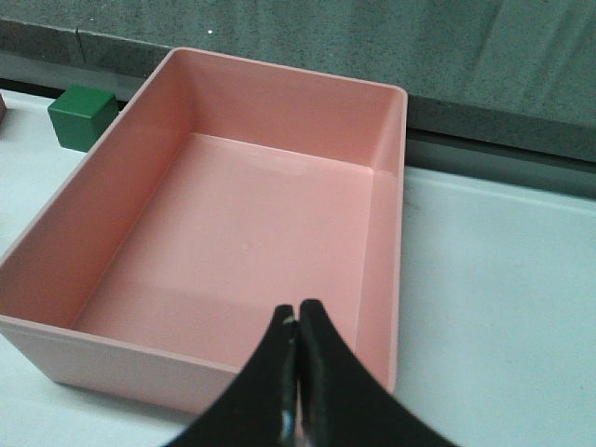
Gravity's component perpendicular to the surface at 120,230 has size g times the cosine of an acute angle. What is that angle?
around 84°

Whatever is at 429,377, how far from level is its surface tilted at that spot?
around 0°

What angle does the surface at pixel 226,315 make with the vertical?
around 90°

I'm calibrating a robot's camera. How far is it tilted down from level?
around 48°

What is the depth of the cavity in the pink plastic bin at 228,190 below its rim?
around 0.10m

